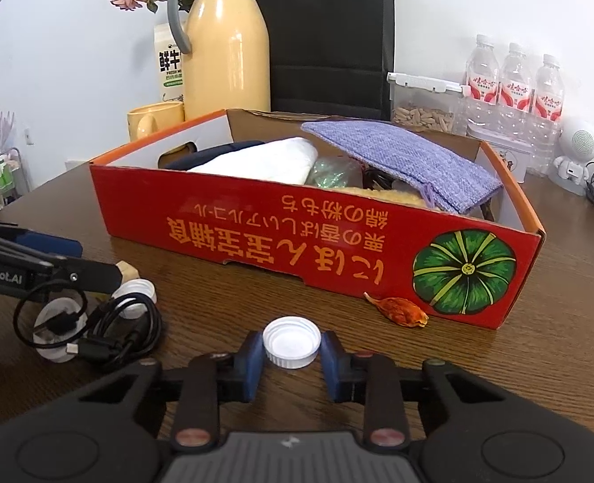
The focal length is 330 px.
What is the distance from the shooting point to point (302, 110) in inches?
21.45

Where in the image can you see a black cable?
(113, 328)

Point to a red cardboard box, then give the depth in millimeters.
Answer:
(247, 235), 207 millimeters

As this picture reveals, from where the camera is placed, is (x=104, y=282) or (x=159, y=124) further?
(x=159, y=124)

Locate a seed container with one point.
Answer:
[423, 105]

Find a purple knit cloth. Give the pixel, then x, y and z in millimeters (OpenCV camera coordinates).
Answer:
[407, 159], at (72, -54, 203)

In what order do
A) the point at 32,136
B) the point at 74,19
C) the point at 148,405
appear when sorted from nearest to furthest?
the point at 148,405, the point at 74,19, the point at 32,136

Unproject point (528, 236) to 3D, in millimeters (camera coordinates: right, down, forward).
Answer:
(119, -5, 140)

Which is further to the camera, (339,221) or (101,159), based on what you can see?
(101,159)

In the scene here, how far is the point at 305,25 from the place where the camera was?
0.471m

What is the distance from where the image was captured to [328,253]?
0.632 feet

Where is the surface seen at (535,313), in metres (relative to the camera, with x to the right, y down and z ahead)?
(0.171, 0.049, 0.188)

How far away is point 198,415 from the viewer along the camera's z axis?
0.199ft

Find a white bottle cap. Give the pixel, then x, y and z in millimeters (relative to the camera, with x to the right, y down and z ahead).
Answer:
(291, 341), at (-2, 47, 151)

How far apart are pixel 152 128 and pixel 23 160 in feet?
4.962

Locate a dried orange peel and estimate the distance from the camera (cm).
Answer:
[400, 310], 18.2 cm

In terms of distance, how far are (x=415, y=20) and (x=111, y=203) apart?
573 millimetres

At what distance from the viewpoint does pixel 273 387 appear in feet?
0.486

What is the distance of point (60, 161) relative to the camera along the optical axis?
111.5 cm

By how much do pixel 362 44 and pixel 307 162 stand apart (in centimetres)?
33.8

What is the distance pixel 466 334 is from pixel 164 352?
17.6cm

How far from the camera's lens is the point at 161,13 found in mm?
652

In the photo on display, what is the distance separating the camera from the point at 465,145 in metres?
0.326
